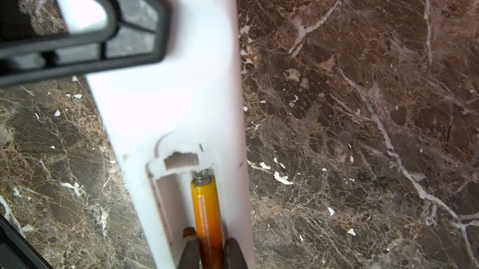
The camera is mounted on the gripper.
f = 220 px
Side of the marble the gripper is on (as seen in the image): left
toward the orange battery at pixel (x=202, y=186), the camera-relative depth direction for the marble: closer
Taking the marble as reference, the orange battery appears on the left side in the photo.
